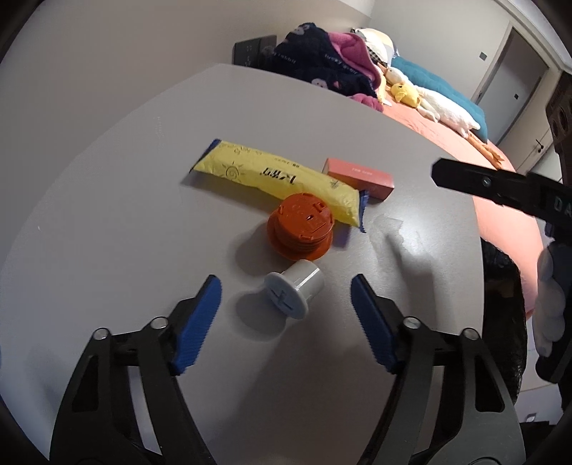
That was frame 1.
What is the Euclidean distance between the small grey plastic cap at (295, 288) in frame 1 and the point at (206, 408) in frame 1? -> 3.7 in.
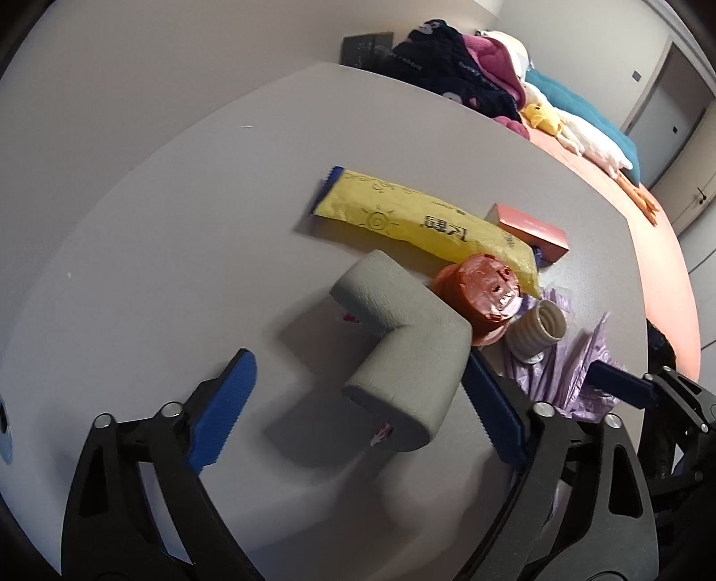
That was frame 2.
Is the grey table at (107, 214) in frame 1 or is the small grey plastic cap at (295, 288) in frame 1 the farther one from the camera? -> The grey table.
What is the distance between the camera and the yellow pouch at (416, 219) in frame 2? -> 5.5 in.
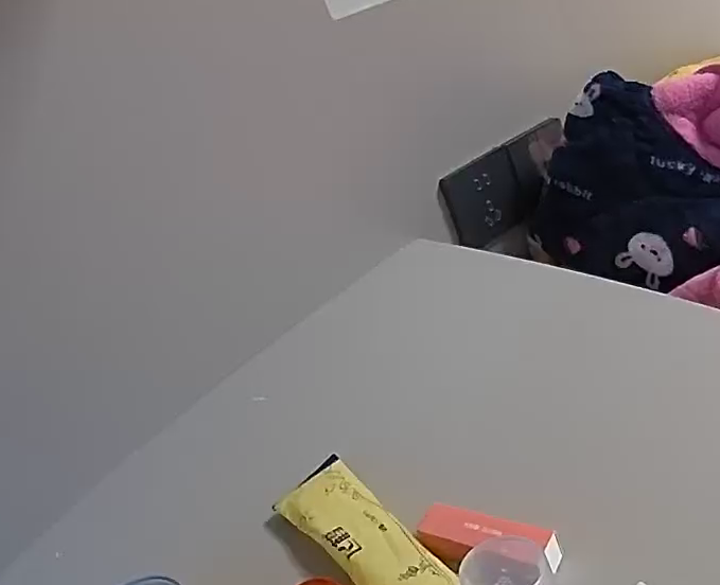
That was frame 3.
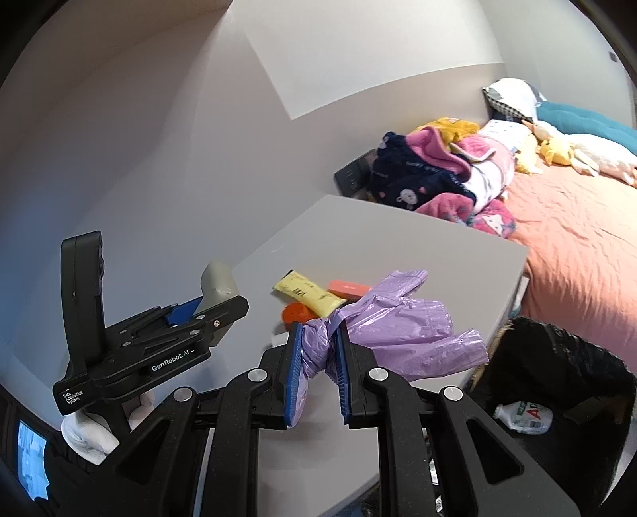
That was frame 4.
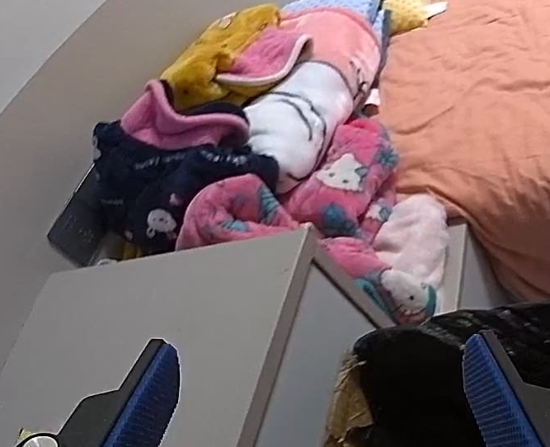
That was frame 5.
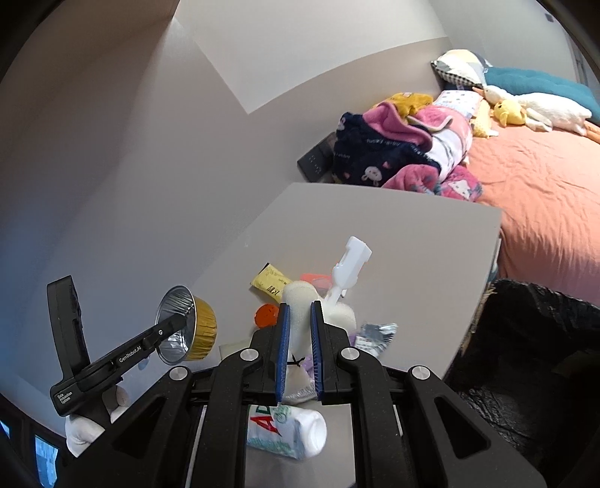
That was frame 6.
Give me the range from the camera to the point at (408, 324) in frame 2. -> 3.8 in.
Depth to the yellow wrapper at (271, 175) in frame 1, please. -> 6.2 in.
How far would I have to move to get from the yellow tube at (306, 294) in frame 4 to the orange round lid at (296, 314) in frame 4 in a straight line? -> 1.6 in.
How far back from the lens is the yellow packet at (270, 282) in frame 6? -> 13.5 in.
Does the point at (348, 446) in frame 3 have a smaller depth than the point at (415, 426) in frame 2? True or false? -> False.
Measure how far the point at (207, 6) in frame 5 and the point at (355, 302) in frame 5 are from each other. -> 34.7 in.
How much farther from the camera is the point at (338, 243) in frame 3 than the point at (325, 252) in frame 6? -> 8.2 in.
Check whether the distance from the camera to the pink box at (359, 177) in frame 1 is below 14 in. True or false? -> True.
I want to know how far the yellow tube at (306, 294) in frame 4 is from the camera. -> 13.8 in.
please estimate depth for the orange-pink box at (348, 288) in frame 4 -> 13.1 in.
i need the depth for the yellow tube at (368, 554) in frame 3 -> 10.9 in.
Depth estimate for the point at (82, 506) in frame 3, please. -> 18.1 in.
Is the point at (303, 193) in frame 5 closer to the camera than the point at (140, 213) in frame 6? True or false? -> False.
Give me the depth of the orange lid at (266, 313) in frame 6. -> 11.4 in.
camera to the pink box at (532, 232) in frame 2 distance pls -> 6.1 in.
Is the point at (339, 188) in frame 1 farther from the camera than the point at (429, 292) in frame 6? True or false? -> False.
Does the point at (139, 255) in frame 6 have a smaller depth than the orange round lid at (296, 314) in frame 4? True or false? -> False.
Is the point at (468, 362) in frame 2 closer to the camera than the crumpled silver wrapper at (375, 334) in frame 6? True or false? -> True.
